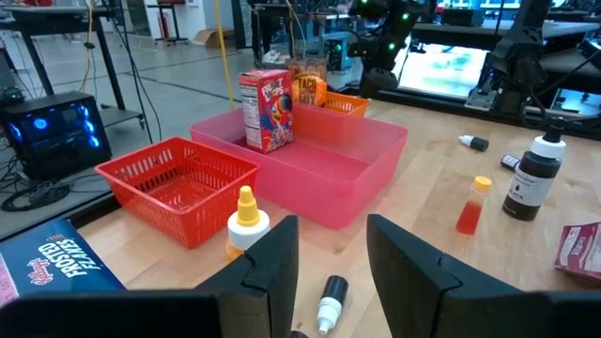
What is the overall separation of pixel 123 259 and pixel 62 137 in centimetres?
219.9

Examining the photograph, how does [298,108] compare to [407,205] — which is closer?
[407,205]

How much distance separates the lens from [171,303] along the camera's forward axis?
0.036 metres

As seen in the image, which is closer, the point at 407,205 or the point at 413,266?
the point at 413,266

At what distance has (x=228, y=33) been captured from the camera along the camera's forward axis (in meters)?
5.729

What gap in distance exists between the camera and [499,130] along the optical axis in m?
0.590

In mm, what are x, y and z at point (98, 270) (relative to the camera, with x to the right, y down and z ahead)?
(-83, 40, 123)

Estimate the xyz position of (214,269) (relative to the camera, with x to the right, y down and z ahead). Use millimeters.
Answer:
(-82, 91, 282)

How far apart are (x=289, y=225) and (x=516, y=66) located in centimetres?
69.0

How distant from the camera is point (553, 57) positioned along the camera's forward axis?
0.960 meters

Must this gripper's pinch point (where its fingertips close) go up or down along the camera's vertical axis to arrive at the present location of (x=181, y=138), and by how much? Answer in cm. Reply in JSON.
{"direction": "up", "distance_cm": 6.3}

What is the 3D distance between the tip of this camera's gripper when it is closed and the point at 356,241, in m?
0.222

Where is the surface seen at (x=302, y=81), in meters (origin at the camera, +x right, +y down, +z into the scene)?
(0.000, -0.169, 0.567)

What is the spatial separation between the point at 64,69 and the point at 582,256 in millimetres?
4692

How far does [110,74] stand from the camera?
260.0cm

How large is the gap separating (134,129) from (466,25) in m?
2.607

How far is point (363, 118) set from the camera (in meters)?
0.458

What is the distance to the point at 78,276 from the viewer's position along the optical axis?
118 millimetres

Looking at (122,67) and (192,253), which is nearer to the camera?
(192,253)

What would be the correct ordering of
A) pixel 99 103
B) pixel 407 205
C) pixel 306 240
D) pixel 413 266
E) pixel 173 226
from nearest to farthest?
pixel 413 266 → pixel 173 226 → pixel 306 240 → pixel 407 205 → pixel 99 103

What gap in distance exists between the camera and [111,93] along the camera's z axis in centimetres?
324.5

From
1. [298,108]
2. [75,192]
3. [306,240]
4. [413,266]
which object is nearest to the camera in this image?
[413,266]

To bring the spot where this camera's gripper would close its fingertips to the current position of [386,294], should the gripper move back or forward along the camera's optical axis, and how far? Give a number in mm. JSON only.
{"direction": "back", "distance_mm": 23}

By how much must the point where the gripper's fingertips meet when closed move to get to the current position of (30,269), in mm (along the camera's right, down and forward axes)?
(-118, 20, 10)

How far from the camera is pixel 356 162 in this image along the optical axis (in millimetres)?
473

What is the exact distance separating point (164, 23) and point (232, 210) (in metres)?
6.667

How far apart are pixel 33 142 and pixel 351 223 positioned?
90.19 inches
